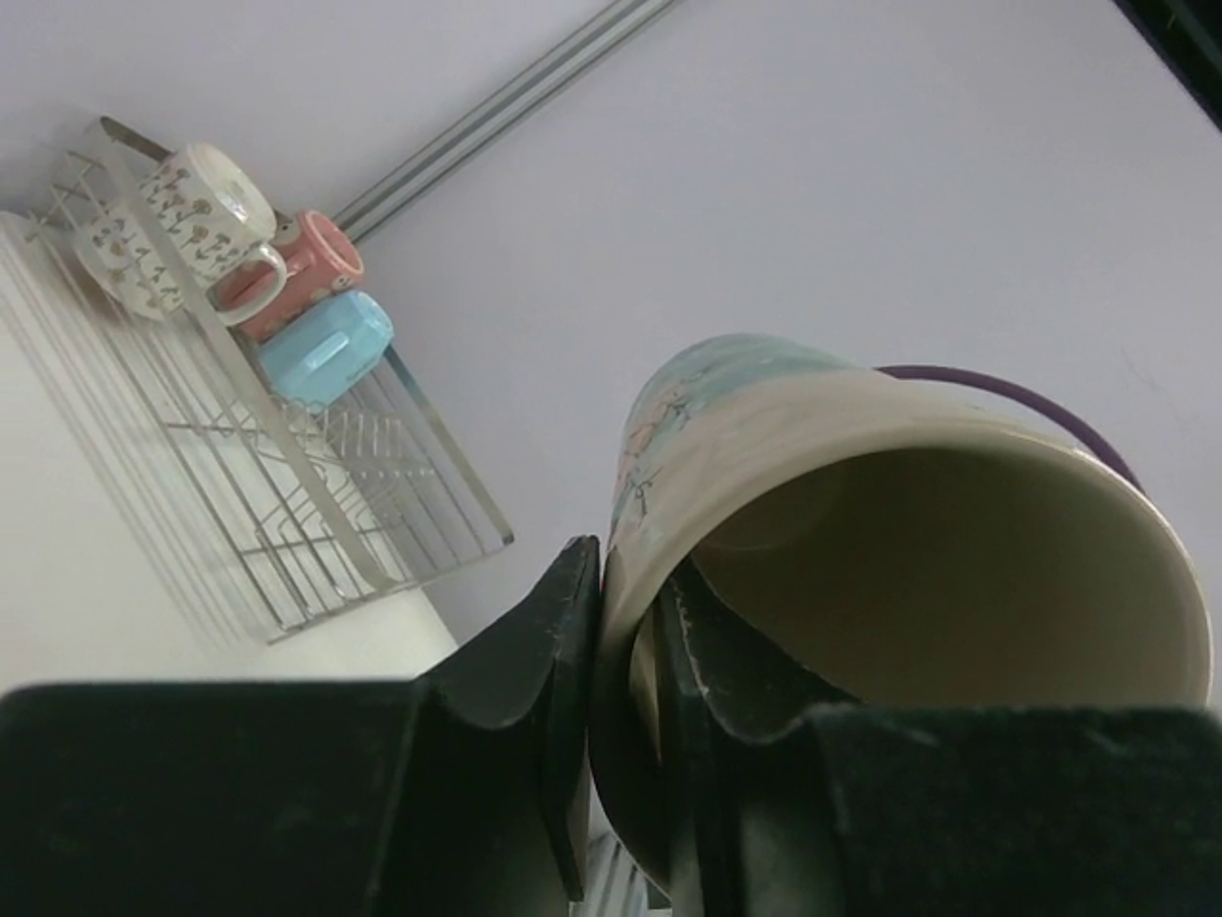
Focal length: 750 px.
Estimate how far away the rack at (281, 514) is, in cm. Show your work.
True span ≈ 41.0 cm
Edge pixels: (74, 147), (368, 601)
Span in the image = √((368 − 74)² + (601 − 147)²) = 541 px
Depth = focal length × true span ÷ span in the image = 750 × 41.0 ÷ 541 = 56.8 cm
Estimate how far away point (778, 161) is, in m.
0.798
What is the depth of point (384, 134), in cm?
76.0
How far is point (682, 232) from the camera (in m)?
0.810
